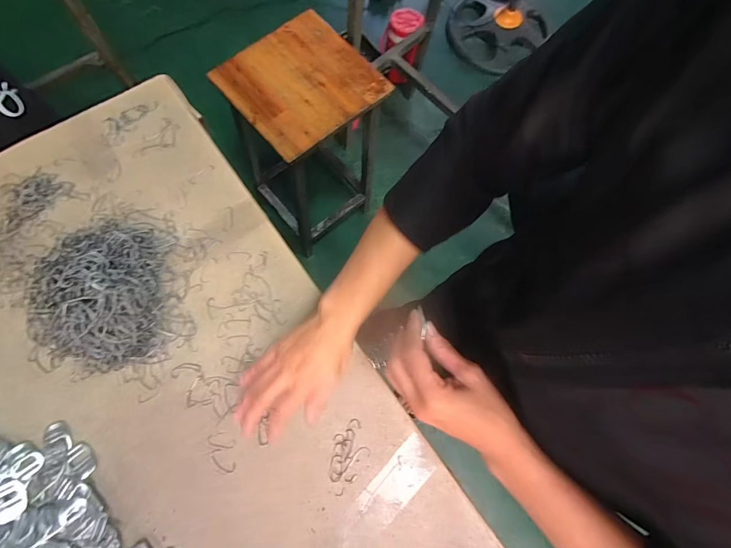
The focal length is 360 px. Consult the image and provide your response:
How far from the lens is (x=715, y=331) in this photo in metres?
0.150

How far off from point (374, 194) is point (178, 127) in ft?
3.200

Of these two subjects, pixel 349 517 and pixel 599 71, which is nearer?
pixel 599 71

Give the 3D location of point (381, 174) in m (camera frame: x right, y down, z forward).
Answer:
(0.058, -0.428, 1.526)

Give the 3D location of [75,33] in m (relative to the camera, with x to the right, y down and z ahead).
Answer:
(-1.061, -0.875, 1.206)

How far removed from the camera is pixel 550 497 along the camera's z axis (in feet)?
0.935

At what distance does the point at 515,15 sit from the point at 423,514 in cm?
215.8

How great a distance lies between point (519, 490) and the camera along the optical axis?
0.985ft

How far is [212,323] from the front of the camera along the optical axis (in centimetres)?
46.6

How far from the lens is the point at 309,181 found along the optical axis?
1325 mm

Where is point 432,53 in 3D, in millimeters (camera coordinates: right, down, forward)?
(291, -989, 1595)

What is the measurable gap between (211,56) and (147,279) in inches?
71.02

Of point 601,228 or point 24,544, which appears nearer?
point 601,228

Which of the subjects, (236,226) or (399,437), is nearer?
(399,437)

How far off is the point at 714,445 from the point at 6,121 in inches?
35.03

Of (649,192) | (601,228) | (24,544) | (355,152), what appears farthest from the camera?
(355,152)

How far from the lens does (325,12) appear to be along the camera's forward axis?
5.681ft

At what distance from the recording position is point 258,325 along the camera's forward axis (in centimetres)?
47.1

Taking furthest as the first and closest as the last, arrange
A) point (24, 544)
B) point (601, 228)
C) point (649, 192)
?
point (24, 544), point (601, 228), point (649, 192)

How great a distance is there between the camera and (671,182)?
173 mm

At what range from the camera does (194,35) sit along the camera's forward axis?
1689 mm

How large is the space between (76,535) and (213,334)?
25.0cm

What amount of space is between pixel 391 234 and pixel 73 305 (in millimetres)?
364
